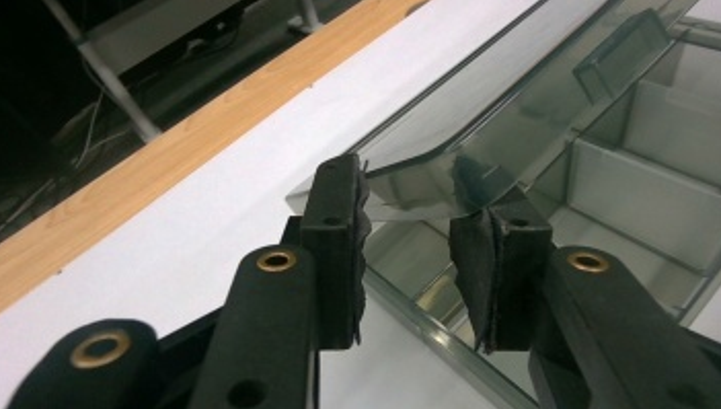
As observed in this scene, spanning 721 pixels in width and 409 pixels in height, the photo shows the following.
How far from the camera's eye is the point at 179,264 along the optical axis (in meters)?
0.25

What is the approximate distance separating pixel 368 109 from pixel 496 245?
0.23 meters

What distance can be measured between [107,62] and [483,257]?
1.62 m

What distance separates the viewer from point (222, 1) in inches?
63.41

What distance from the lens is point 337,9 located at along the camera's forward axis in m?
1.91

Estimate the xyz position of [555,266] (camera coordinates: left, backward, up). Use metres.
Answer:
(-0.032, -0.072, -0.010)

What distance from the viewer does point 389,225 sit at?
22.7 centimetres

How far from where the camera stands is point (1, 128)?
1267mm

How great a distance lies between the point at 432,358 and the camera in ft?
0.58

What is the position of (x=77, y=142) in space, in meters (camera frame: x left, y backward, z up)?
(1.054, -1.694, 0.229)

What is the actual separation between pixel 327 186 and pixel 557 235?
14.1cm

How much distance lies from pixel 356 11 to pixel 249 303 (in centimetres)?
42.7

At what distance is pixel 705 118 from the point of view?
182mm

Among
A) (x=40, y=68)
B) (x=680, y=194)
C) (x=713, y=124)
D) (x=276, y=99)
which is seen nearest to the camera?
(x=680, y=194)

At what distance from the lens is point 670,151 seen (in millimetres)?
203

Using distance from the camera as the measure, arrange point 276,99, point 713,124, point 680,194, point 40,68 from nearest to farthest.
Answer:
point 680,194
point 713,124
point 276,99
point 40,68

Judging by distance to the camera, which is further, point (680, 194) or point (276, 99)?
point (276, 99)

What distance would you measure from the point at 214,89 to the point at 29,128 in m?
0.63

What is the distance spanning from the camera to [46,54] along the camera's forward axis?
58.15 inches

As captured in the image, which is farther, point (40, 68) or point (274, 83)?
point (40, 68)

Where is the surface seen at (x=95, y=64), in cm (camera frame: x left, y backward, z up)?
(79.4, -136.8, 41.9)

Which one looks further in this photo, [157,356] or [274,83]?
[274,83]

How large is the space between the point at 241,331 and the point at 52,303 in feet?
0.82
